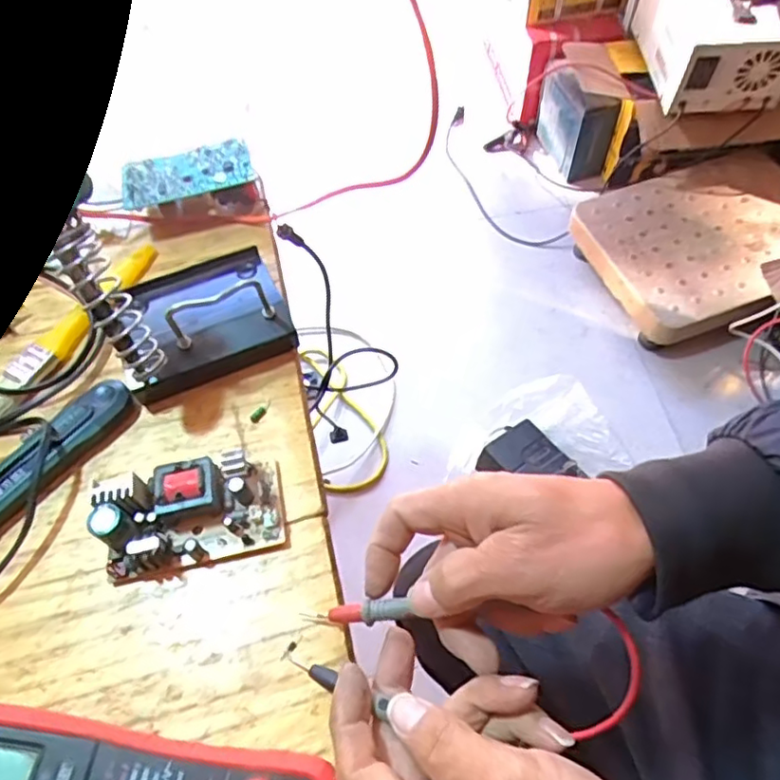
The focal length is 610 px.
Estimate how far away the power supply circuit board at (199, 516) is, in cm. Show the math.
Opposite edges: (87, 530), (281, 486)
Actual span ≈ 11.1 cm
Apparent span = √((281 − 87)² + (530 − 486)²) = 199 px
Depth = focal length × actual span / apparent span = 610 × 11.1 / 199 = 34.0 cm
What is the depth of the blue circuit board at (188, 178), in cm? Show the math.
Opposite edges: (121, 189), (251, 159)
Actual span ≈ 10.2 cm
Apparent span = √((251 − 121)² + (189 − 159)²) = 133 px
Depth = focal length × actual span / apparent span = 610 × 10.2 / 133 = 46.8 cm
